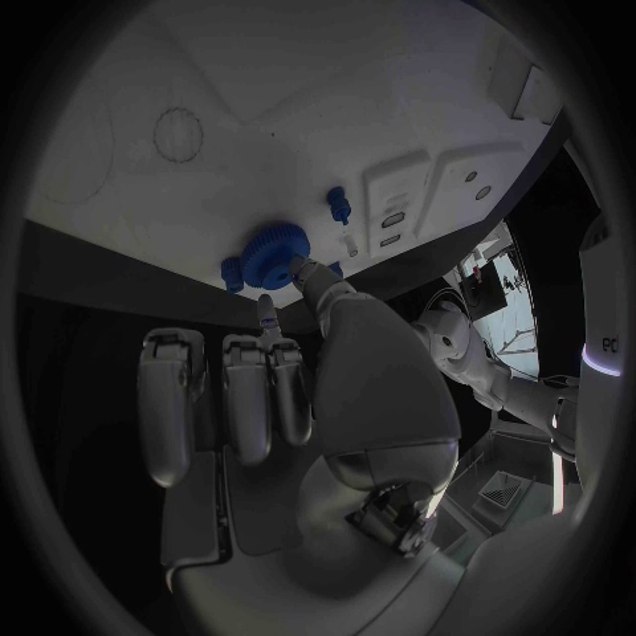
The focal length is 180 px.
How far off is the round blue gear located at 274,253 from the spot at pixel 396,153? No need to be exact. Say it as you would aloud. Eleven centimetres.
